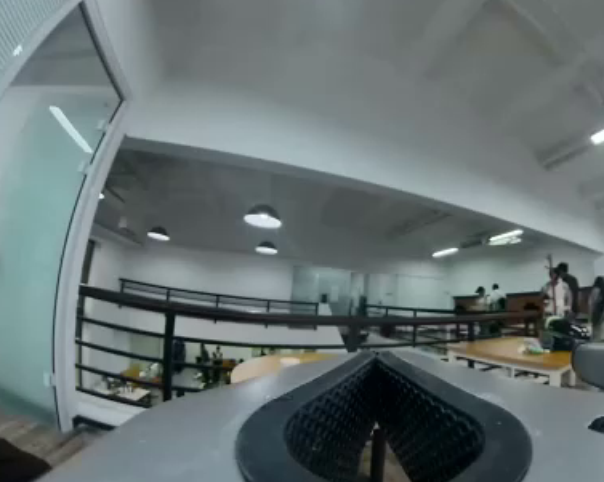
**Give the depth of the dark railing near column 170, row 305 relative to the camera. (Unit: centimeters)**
162.3 cm

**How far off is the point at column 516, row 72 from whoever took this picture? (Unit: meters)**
1.711 m

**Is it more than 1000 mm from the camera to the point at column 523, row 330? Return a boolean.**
true

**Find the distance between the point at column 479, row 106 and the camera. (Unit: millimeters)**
2347 mm

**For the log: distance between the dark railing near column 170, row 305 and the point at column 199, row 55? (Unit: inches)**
87.1 in

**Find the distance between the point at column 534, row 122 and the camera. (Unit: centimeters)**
216.7 cm

